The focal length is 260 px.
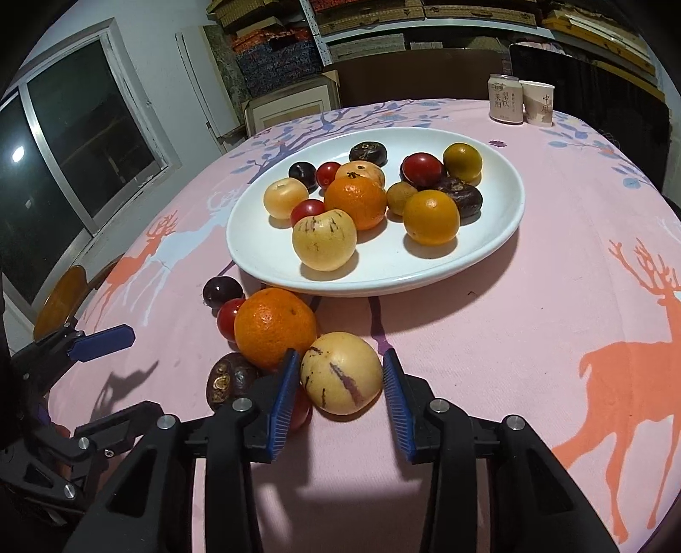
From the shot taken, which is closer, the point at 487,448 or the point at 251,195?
the point at 487,448

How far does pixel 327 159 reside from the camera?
0.290 meters

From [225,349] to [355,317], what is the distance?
0.095 meters

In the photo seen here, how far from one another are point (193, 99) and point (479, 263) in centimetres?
166.9

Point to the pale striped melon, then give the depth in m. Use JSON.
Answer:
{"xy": [340, 372], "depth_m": 0.109}

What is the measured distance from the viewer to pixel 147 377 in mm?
171

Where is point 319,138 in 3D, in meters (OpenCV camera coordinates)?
(-0.042, -0.270, 0.410)

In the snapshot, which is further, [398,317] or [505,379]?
[398,317]

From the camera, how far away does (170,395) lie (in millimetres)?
155

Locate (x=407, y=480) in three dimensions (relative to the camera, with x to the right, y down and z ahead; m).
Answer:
(0.030, 0.087, 0.094)

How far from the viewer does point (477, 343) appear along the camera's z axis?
128 millimetres

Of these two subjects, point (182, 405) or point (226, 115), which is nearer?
point (182, 405)

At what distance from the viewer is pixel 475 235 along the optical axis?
0.164 meters

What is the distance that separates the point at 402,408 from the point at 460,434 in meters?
0.023

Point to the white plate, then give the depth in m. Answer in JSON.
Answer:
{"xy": [489, 251], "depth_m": 0.122}

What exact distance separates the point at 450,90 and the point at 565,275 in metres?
1.233

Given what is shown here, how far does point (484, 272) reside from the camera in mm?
155

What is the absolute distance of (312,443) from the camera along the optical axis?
11.7 centimetres

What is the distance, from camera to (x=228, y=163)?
472 millimetres
